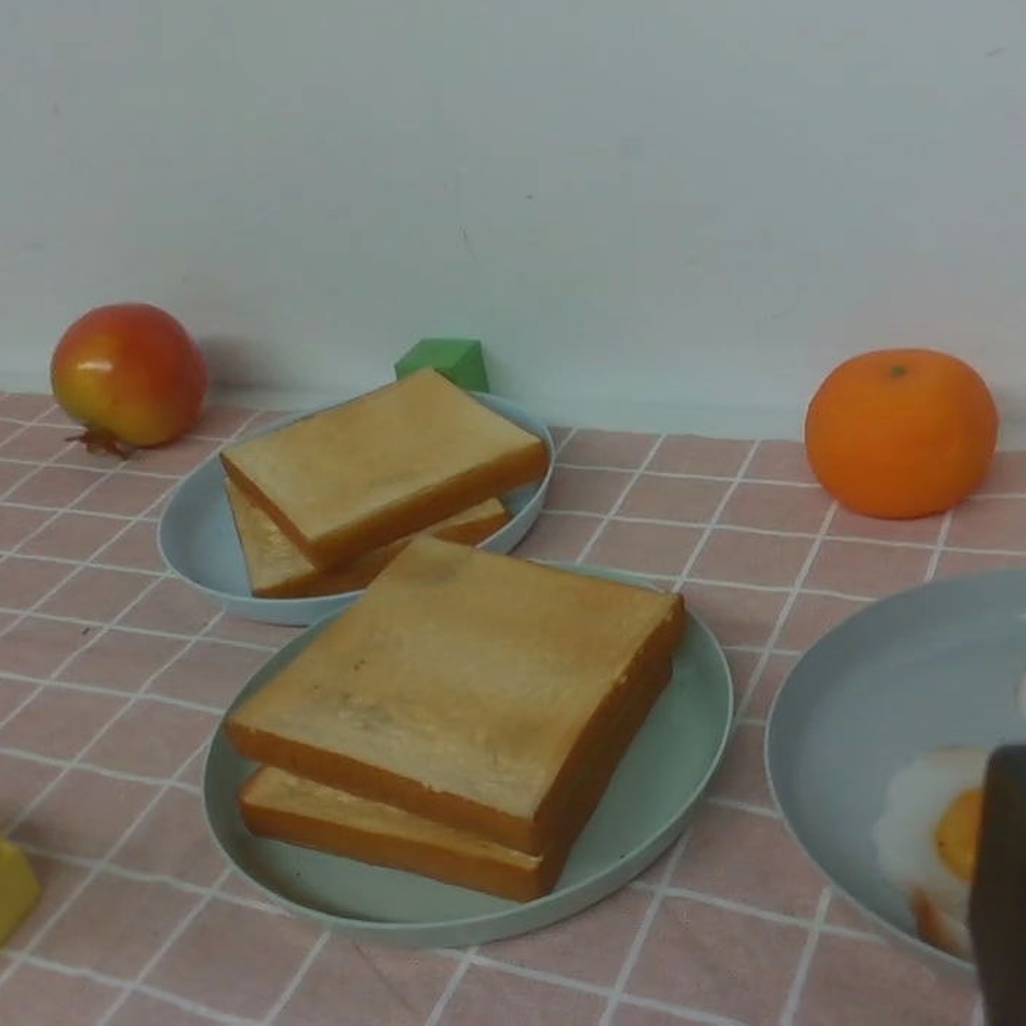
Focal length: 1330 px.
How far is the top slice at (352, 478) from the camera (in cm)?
59.7
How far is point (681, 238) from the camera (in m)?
0.619
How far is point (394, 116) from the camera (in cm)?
64.0
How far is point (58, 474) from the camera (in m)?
0.728
